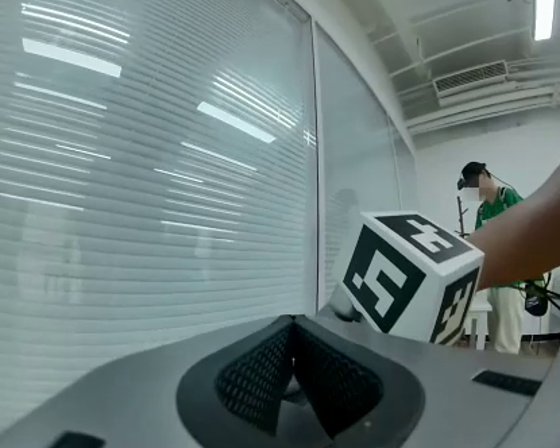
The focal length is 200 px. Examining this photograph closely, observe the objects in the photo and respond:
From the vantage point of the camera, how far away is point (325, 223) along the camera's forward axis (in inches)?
26.58

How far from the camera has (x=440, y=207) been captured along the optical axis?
2.046 metres

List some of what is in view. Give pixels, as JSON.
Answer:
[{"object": "pale slatted window blind", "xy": [128, 139]}]

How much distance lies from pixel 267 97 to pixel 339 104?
0.489m

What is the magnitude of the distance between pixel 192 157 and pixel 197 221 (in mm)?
137

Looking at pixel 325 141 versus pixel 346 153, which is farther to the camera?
pixel 346 153

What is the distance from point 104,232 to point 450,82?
9.316ft

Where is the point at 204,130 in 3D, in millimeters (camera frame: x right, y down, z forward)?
(-172, -209, 419)

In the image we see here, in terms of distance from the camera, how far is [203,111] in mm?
418

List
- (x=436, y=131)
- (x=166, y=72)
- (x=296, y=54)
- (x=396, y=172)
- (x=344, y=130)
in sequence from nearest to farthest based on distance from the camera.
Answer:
(x=166, y=72)
(x=296, y=54)
(x=344, y=130)
(x=396, y=172)
(x=436, y=131)

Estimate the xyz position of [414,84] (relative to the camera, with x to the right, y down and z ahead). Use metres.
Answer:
(1.723, -1.802, 1.977)

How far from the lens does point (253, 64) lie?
523 millimetres

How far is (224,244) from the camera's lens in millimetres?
440

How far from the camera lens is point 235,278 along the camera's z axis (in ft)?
1.478

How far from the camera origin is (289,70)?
0.634 m

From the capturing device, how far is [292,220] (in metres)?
0.582

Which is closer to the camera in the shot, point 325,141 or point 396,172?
point 325,141

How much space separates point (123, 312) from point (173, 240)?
0.515 feet
